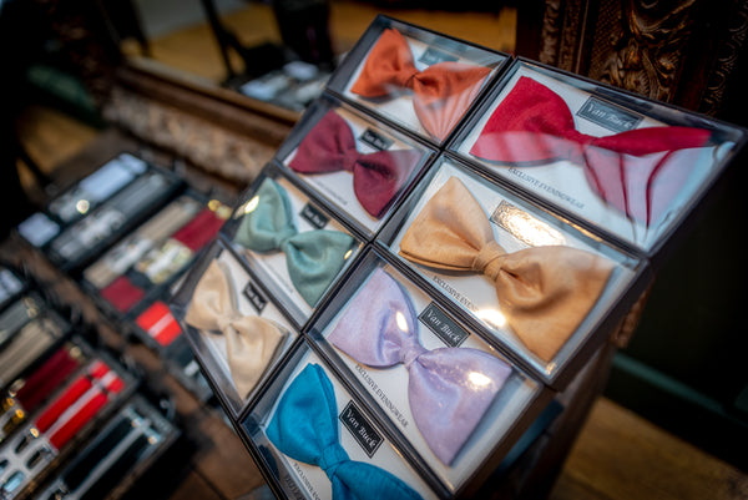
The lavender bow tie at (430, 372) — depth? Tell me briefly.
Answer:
32.3 cm.
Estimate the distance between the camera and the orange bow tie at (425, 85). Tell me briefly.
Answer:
38.7 cm from the camera.
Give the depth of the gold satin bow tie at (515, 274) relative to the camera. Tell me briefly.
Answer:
I'd estimate 30.4 cm.
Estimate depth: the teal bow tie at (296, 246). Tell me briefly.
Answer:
Its depth is about 40.6 cm.
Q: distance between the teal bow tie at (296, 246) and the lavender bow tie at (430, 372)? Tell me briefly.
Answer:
14.7 cm
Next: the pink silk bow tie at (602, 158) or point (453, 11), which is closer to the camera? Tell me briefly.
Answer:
the pink silk bow tie at (602, 158)
